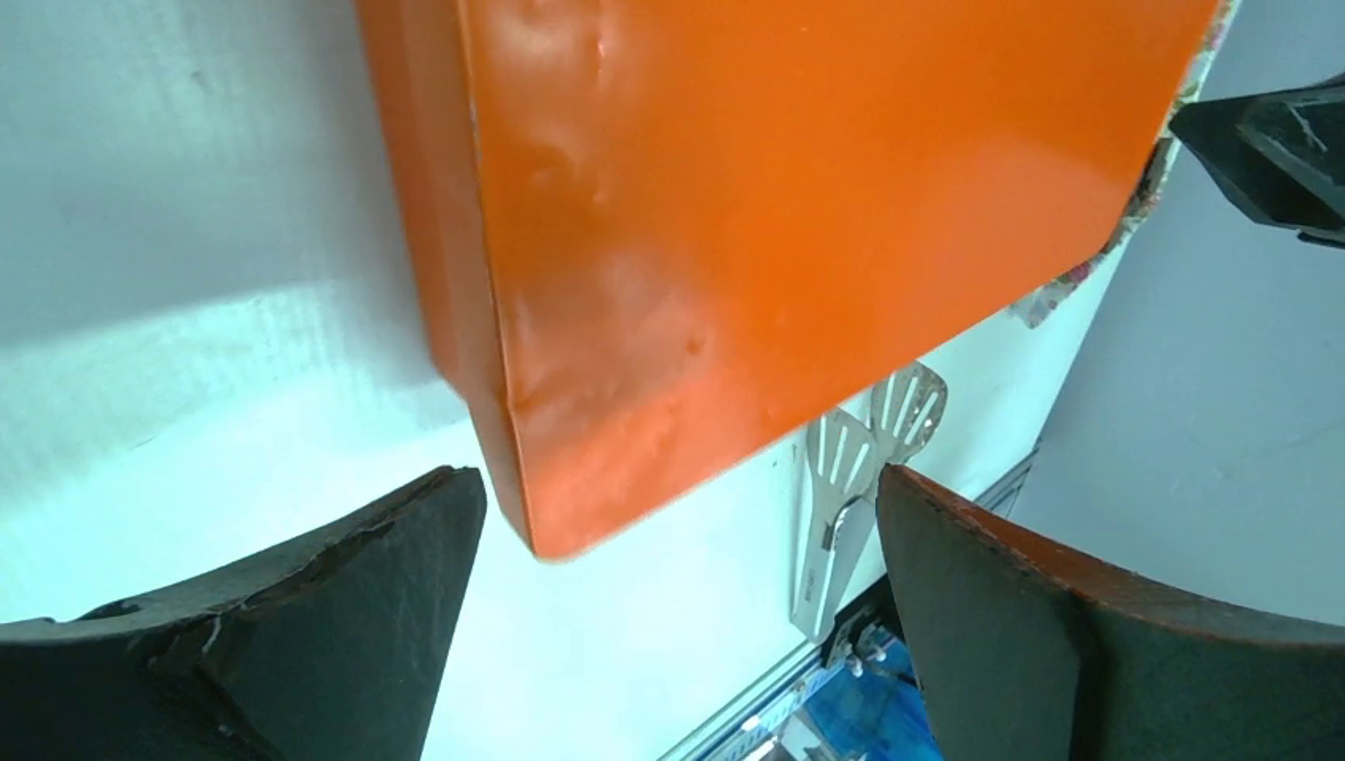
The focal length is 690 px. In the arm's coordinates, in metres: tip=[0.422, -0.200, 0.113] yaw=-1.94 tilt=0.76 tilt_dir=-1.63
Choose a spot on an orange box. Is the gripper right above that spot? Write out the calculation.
Orange box: at (735, 191)
Where the gripper would land: (611, 422)
Offset right in the image: about 0.035 m
Offset up in the image: about 0.048 m
Image right, in the arm's axes = (cos(yaw), sin(yaw)) = (cos(-1.94), sin(-1.94)) = (-0.361, -0.933)
Image up, in the arm's axes = (-sin(yaw), cos(yaw)) = (0.933, -0.361)
Move = offset right * image right + offset up * image up = 0.035 * (-0.361, -0.933) + 0.048 * (0.933, -0.361) = (0.032, -0.050) m
New position = tip + move = (0.422, -0.200) + (0.032, -0.050) = (0.454, -0.250) m
Distance to move = sqrt(0.032^2 + (-0.050)^2) = 0.059 m
Lined up (within 0.02 m)? 0.059 >= 0.02, so no
